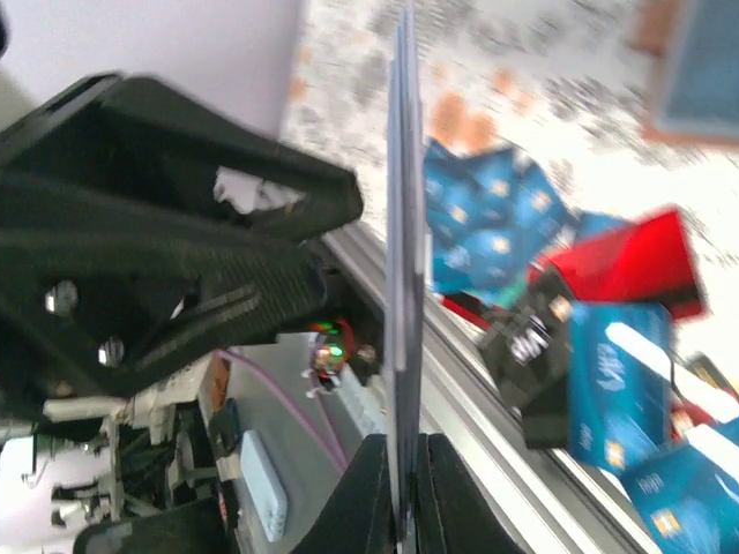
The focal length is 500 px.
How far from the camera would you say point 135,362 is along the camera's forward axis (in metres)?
0.140

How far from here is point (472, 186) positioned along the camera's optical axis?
1.109ft

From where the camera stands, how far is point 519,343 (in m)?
0.300

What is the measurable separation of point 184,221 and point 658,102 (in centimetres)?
20.7

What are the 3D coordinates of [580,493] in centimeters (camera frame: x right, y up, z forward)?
(11.6, -11.9, 26.2)

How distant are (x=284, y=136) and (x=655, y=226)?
53.5cm

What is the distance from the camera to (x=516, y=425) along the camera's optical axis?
0.304 meters

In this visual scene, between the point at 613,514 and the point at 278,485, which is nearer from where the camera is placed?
the point at 613,514

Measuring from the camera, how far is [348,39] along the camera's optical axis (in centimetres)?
51.5

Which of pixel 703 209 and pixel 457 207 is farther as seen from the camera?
pixel 457 207

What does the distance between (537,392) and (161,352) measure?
220 millimetres

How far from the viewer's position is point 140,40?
59.0 cm

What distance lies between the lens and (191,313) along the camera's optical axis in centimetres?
14.1

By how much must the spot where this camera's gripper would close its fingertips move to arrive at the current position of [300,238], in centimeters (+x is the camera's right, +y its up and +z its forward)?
(-2.9, 4.7, 5.9)

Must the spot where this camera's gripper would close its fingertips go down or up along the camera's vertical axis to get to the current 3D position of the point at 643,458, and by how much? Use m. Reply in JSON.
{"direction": "down", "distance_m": 0.052}

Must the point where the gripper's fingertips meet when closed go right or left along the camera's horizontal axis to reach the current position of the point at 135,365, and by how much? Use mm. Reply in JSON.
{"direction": "left", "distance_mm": 72}

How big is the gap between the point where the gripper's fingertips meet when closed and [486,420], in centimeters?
25.0

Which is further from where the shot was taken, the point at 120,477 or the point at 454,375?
the point at 120,477

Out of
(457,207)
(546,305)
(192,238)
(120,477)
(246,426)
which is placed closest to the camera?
(192,238)

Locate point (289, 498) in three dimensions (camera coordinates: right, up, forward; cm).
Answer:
(-10.0, -27.6, 62.3)

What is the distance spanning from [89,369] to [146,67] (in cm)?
57.6

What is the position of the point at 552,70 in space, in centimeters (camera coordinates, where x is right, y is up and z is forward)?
(10.8, 12.1, 28.4)

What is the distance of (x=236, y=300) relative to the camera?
131mm

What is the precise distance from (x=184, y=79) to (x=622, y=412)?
0.614 meters

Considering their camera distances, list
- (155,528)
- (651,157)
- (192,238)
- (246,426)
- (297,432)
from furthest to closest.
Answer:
(155,528)
(246,426)
(297,432)
(651,157)
(192,238)

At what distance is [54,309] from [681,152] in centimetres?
24.8

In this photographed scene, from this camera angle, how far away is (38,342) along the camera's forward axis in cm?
12.9
